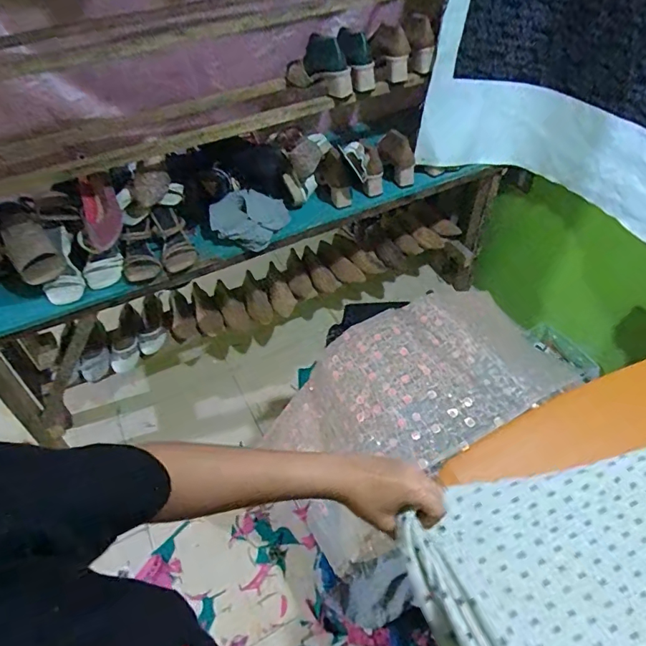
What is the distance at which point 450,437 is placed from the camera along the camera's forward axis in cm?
83.4

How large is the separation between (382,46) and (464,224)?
2.767 feet

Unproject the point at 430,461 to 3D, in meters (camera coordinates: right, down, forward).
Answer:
(0.187, 0.242, 0.817)

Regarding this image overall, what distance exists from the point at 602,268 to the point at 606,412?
2.753 ft

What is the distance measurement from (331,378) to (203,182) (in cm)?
62.1

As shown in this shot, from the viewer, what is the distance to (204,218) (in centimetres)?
117.8

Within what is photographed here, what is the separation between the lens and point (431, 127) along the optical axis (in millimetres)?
1270

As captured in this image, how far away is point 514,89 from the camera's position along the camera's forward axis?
1245 millimetres

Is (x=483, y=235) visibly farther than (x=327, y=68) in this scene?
Yes

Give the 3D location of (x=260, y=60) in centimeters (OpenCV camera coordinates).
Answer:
(-16.8, -70.2, 125.1)

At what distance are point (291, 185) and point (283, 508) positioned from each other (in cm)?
90.0

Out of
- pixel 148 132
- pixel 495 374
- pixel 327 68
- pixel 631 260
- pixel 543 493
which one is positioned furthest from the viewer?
pixel 631 260

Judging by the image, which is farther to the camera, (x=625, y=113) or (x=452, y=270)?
(x=452, y=270)

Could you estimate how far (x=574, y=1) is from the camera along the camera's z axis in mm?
1096

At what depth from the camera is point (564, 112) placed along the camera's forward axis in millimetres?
1238

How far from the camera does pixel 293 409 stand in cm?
104.3

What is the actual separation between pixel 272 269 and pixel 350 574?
3.232ft

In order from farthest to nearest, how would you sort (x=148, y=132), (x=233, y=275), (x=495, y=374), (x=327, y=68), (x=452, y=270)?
(x=452, y=270) → (x=233, y=275) → (x=148, y=132) → (x=327, y=68) → (x=495, y=374)

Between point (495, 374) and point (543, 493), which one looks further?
point (495, 374)

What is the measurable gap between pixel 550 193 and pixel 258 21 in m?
0.98

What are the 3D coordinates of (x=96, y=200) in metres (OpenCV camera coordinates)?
(-0.532, -0.286, 1.097)

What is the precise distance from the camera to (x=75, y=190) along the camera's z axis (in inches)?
41.73

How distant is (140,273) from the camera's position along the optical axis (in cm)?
107.6
